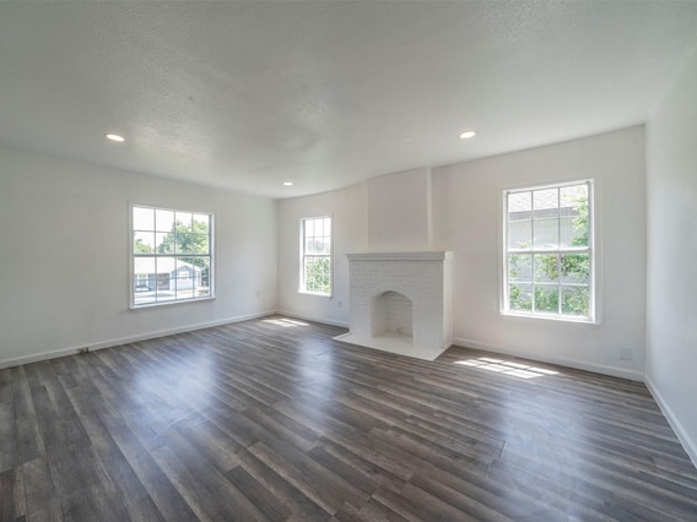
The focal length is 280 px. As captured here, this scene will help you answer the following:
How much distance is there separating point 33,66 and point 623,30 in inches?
146

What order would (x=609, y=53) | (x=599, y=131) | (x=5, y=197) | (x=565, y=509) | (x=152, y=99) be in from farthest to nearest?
(x=5, y=197) > (x=599, y=131) > (x=152, y=99) > (x=609, y=53) > (x=565, y=509)

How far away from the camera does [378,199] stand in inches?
181

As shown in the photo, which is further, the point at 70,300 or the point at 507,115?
the point at 70,300

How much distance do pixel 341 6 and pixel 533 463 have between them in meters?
2.88

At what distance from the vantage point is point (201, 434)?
2202 millimetres

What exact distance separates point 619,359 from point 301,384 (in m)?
3.38

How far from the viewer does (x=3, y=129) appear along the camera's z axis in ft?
10.0

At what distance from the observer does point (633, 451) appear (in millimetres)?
1795

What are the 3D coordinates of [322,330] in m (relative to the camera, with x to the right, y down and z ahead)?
(-0.45, 1.25, 5.17)

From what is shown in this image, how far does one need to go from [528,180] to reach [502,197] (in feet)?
1.12

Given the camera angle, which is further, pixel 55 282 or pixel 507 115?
pixel 55 282

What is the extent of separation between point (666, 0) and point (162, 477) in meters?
3.84

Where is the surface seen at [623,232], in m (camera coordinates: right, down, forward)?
(2.90, -0.30, 2.81)

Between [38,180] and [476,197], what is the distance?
18.5ft

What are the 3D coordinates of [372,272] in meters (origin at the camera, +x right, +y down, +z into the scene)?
(0.41, 0.19, 4.56)

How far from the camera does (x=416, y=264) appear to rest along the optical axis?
13.3ft

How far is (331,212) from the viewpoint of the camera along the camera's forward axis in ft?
18.4

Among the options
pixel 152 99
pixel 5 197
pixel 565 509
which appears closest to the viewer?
pixel 565 509

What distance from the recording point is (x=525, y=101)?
2278 millimetres

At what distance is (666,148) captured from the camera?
2134mm

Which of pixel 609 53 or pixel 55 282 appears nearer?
pixel 609 53

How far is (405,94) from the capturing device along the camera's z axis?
7.31 feet
